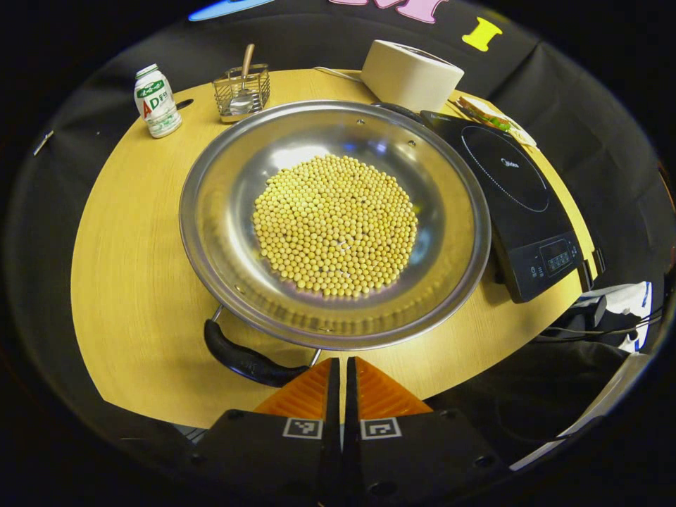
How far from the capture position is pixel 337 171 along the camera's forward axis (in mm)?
239

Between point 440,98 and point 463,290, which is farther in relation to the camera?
point 440,98

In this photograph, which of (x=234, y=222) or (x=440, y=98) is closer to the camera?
(x=234, y=222)

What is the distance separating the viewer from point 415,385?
7.37 inches

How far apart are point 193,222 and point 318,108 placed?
18.7 cm

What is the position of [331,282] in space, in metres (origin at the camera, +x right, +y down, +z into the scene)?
(-0.006, 0.029, 0.197)

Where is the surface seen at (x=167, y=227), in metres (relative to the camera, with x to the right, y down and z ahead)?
(-0.212, -0.038, 0.219)

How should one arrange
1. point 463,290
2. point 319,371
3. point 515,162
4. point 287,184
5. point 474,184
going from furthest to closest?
point 515,162
point 287,184
point 474,184
point 463,290
point 319,371

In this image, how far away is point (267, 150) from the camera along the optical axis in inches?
8.48

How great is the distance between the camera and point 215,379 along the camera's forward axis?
0.17m

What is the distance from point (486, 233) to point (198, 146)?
0.41 meters

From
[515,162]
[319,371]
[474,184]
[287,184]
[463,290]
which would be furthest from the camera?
[515,162]

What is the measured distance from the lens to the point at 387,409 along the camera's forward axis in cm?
7.4

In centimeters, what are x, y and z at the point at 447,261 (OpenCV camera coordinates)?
(9.9, 0.8, 18.7)

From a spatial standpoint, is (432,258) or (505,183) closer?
(432,258)

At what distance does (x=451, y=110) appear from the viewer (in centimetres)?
39.0

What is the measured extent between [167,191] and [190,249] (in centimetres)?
19.4

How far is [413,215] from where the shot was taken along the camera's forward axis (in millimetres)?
229

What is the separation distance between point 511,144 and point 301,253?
0.45 meters

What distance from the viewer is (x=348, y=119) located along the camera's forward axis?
8.51 inches

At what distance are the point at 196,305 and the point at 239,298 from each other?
0.10 m

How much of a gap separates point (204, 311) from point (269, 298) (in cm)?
8.7

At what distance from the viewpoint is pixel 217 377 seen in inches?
6.70
